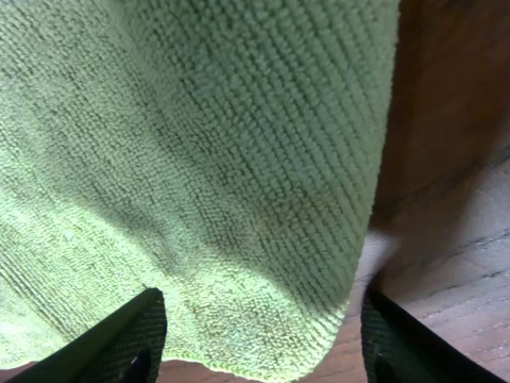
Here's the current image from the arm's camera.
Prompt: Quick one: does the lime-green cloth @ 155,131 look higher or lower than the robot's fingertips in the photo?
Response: higher

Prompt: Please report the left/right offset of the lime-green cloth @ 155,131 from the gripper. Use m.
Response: left by 0.025

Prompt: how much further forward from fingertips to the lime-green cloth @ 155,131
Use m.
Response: 0.006

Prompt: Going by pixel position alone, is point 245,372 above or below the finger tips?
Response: below

